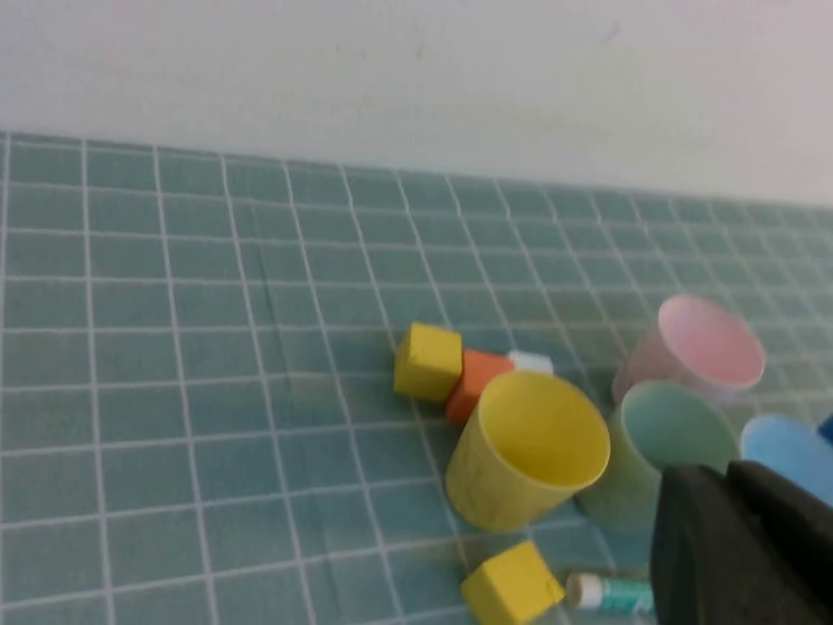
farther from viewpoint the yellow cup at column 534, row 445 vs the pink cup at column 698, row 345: The pink cup
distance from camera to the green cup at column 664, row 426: 50 cm
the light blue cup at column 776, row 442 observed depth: 51 cm
